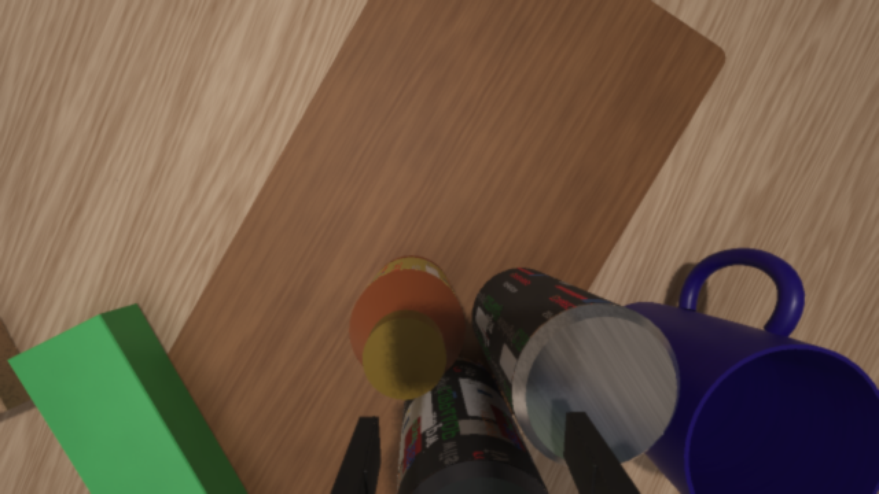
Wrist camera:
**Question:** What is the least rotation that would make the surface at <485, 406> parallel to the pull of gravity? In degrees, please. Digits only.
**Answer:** 0

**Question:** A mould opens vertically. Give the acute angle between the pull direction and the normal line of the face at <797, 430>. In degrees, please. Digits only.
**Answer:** 88

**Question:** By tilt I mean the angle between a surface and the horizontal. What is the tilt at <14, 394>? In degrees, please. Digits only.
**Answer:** 90

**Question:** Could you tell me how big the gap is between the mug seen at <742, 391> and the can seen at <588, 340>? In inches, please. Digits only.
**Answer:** 0.7

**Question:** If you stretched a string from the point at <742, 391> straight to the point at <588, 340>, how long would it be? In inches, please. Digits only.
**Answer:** 6.8

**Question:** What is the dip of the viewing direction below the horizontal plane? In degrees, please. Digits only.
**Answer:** 85

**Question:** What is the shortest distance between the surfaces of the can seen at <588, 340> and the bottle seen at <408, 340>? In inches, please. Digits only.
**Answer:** 0.6

